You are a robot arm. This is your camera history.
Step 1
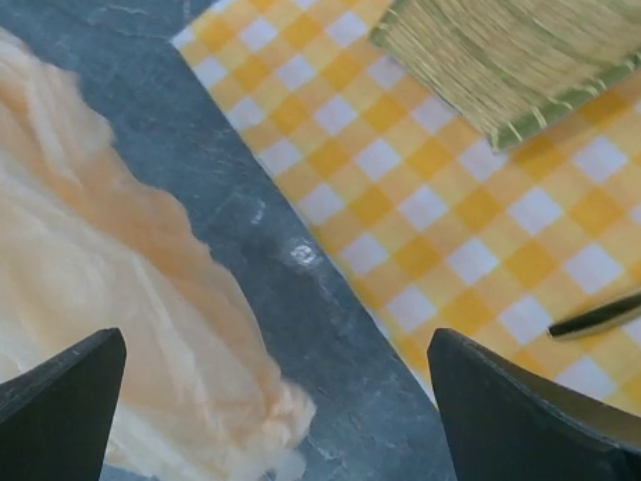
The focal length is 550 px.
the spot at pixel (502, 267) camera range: 0.36 m
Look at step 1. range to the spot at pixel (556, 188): 0.37 m
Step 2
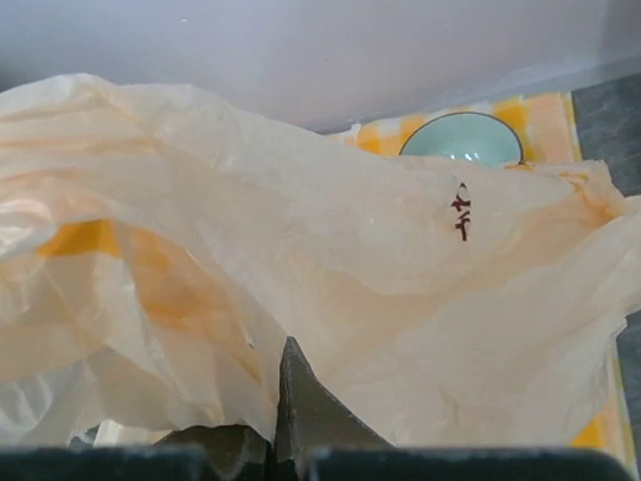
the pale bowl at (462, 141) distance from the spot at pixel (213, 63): 0.27 m
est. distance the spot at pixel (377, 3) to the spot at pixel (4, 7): 0.35 m
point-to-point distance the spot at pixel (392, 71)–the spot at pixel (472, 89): 0.09 m
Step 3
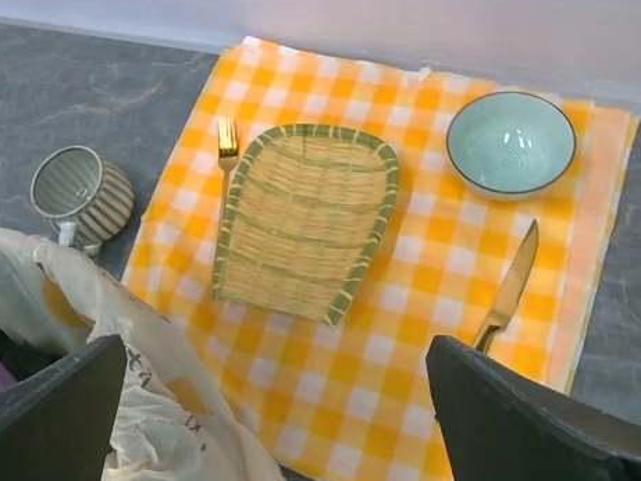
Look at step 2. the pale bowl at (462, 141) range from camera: 0.54 m
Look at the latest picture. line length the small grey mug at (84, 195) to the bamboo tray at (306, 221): 0.25 m
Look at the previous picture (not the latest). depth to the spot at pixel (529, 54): 0.58 m
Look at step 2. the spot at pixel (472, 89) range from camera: 0.61 m
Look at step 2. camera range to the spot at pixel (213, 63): 0.57 m
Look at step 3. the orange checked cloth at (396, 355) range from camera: 0.50 m
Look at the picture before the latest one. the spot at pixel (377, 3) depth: 0.52 m
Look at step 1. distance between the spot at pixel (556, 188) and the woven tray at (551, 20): 0.12 m
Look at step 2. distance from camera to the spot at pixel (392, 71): 0.59 m
